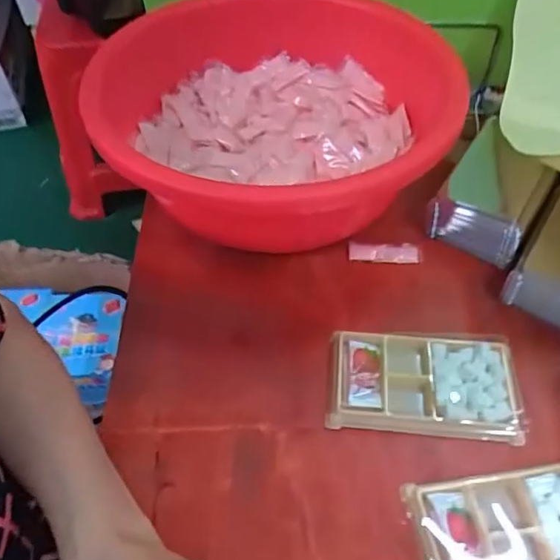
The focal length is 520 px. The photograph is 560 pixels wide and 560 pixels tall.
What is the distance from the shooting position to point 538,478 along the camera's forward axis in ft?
1.098

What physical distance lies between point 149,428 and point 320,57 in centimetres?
41.2

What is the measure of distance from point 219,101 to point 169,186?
21.7 cm

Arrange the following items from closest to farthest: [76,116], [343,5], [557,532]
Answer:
[557,532]
[343,5]
[76,116]

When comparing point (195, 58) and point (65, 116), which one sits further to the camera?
point (65, 116)

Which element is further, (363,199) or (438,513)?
(363,199)

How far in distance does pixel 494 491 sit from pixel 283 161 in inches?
12.94

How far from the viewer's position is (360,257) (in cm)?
45.9

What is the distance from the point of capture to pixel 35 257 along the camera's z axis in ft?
3.067

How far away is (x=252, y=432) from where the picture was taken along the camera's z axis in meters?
0.376

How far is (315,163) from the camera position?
1.636 feet

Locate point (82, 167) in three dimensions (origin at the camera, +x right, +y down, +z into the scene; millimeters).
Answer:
(-512, -293, 1368)

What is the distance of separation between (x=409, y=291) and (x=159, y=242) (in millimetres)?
227

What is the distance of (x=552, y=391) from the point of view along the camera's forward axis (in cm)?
38.3

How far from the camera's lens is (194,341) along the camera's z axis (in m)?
0.429

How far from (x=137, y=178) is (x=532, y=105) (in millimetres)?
323

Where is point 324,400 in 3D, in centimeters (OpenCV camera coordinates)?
(3.3, 8.8, 38.4)

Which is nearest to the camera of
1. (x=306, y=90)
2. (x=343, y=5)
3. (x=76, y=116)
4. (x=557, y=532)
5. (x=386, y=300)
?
(x=557, y=532)

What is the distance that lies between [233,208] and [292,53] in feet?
0.949

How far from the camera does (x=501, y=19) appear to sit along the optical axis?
18.74 inches

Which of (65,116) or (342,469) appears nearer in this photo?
(342,469)

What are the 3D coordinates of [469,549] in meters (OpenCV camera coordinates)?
(0.115, 0.163, 0.318)

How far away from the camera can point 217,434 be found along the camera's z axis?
0.376m
